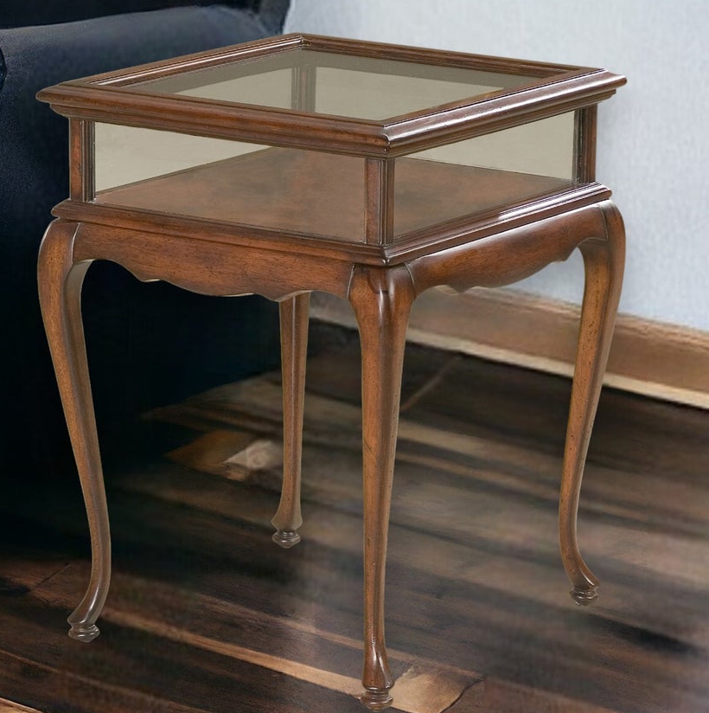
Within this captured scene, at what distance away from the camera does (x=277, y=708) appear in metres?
1.45

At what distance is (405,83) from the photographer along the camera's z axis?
147cm

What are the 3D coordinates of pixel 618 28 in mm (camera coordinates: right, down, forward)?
(362, -450, 2151)

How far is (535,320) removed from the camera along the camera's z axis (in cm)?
232

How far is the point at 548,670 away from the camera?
4.99 ft

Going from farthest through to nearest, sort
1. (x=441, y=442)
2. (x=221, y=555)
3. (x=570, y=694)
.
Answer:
(x=441, y=442)
(x=221, y=555)
(x=570, y=694)

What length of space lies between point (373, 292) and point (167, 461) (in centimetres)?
80

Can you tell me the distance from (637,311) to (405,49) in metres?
0.77

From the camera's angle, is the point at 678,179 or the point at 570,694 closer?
the point at 570,694

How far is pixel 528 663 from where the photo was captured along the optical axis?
153 centimetres

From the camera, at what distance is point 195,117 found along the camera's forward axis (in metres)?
1.36

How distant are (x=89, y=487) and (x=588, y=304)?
0.53 meters

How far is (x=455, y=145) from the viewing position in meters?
1.38

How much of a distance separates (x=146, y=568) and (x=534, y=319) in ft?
2.70

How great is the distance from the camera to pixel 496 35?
2.26 m

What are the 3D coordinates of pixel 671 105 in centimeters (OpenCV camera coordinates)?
(43, -34, 213)

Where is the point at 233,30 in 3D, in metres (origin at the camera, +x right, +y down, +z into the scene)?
(-0.14, -0.39, 1.90)

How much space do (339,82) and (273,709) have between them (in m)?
0.59

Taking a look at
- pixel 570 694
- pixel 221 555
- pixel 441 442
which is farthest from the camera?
pixel 441 442

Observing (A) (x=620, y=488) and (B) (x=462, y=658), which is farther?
(A) (x=620, y=488)

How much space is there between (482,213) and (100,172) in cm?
35

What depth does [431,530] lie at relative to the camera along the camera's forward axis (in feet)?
6.02

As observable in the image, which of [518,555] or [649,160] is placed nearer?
[518,555]
